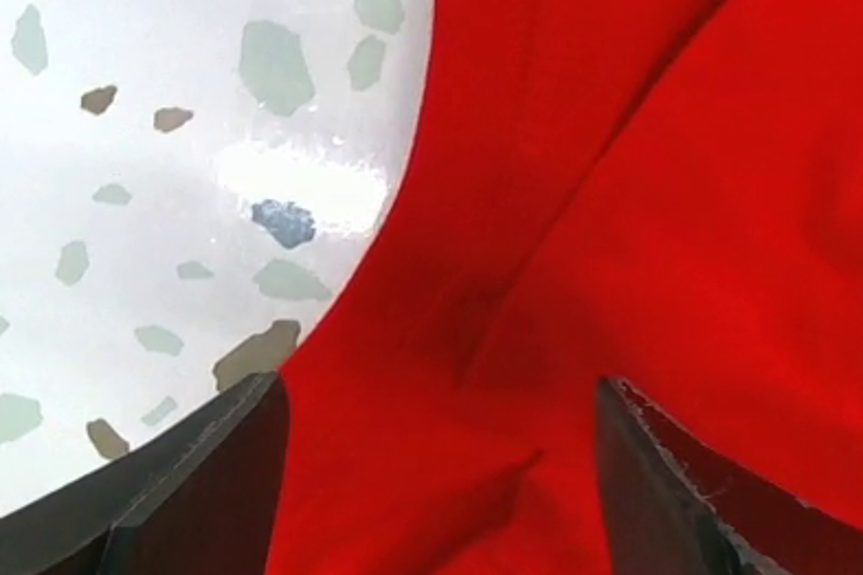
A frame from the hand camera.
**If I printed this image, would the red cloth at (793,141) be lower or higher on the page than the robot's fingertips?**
The red cloth at (793,141) is higher in the image.

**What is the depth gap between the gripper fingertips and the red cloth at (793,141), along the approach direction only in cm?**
Around 4.4 cm forward.

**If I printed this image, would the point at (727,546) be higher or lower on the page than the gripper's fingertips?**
The point at (727,546) is lower in the image.

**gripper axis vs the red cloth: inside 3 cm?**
No.

